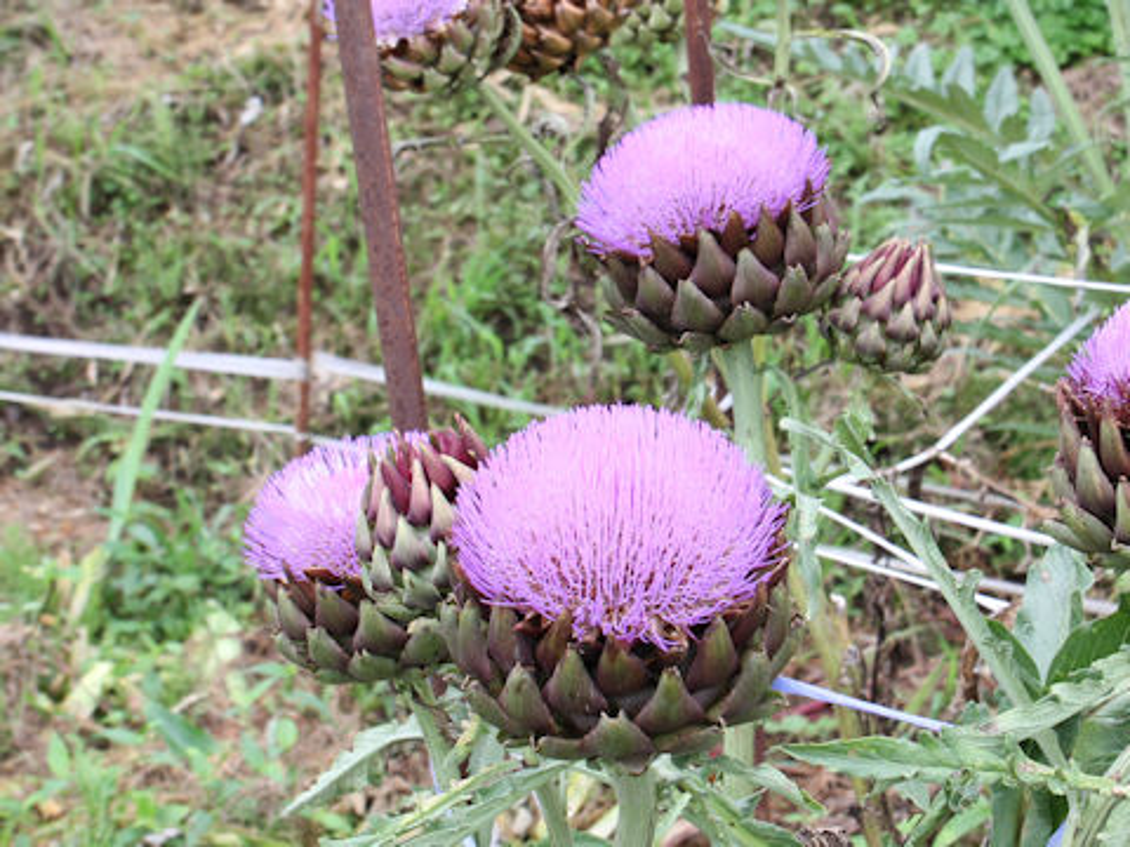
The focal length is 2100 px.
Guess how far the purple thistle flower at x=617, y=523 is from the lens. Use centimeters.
Approximately 69.9 centimeters.
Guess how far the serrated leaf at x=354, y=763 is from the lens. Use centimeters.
Approximately 85.9 centimeters.
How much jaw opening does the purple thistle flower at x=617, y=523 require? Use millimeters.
I'd put it at 109 millimeters.
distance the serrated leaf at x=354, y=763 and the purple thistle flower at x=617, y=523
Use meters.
Straight line: 0.218 meters.
